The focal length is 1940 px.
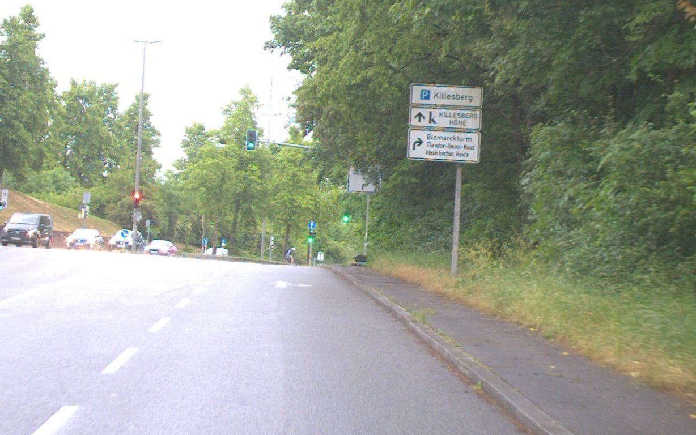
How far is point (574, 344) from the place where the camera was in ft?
66.0

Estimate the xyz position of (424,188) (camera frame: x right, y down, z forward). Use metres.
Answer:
(2.39, -0.90, 60.20)

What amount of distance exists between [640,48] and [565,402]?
48.7ft

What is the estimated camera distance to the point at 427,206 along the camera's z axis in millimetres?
61101

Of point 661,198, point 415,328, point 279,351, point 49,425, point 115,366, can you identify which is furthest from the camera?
point 415,328

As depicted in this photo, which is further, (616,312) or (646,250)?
(646,250)

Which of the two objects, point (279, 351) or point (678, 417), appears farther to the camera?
point (279, 351)

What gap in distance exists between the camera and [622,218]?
24.3 m

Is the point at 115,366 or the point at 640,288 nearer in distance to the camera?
the point at 115,366

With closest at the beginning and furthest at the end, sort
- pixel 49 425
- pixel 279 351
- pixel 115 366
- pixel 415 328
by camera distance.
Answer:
pixel 49 425 < pixel 115 366 < pixel 279 351 < pixel 415 328

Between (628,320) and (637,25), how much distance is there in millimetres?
12466

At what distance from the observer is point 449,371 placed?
17937mm

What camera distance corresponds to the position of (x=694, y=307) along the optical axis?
772 inches

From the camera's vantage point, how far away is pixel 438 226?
56371mm

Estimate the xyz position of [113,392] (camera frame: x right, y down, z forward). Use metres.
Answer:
(-1.85, 1.36, 15.23)

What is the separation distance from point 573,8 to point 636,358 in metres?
15.9

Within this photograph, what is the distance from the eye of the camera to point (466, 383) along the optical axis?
16729 millimetres

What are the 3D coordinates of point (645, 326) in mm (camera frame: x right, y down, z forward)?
(2759, 1008, 18026)

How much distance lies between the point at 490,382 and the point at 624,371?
3.84 ft

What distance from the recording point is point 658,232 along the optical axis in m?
24.2

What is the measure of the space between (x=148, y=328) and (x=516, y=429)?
1031 cm

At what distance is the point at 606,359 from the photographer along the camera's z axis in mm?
18259

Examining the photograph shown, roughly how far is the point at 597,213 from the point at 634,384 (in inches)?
434
